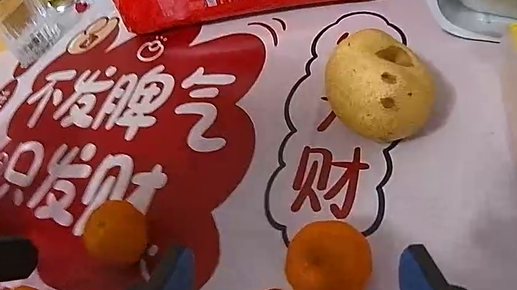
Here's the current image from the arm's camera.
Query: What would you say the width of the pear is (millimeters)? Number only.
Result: 71
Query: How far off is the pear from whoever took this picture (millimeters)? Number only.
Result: 198
